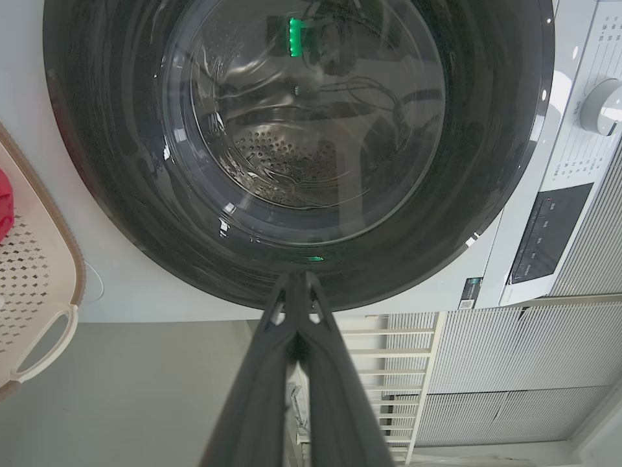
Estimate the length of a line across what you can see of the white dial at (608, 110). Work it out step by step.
True size ≈ 5.6 cm
Opposite edges: (601, 134), (619, 80)
Apparent size = √((619 − 601)² + (134 − 80)²) = 57 px
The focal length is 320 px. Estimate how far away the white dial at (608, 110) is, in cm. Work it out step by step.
Depth = focal length × true size ÷ apparent size = 320 × 5.6 ÷ 57 = 31.4 cm
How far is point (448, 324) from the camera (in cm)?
183.8
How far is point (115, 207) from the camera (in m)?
0.378
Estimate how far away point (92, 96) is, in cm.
30.7
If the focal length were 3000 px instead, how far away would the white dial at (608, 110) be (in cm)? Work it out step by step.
Depth = focal length × true size ÷ apparent size = 3000 × 5.6 ÷ 57 = 294.7 cm
